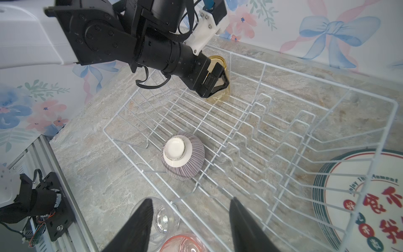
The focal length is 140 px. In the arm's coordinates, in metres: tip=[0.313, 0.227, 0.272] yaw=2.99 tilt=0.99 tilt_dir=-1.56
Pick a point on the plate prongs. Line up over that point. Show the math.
Plate prongs: at (272, 134)
Spot straight below the gripper: (217, 207)
Offset right in the picture ≈ 0.150 m
Offset up in the picture ≈ 0.145 m
Picture right, in the arm's axes = (cos(yaw), sin(yaw)) = (cos(2.99), sin(2.99)) = (-0.989, 0.151)
Picture up, in the arm's axes = (-sin(yaw), cos(yaw)) = (-0.151, -0.989)
Move = offset right × picture right + offset up × picture up = 0.150 × (-0.989, 0.151) + 0.145 × (-0.151, -0.989) = (-0.170, -0.121) m
Target = tip + move = (0.313, 0.227) + (-0.170, -0.121) = (0.143, 0.106) m
Length of the move = √((-0.170)² + (-0.121)²) = 0.209 m
Lined up before moving (within 0.02 m)? 0.209 ≥ 0.02, so no
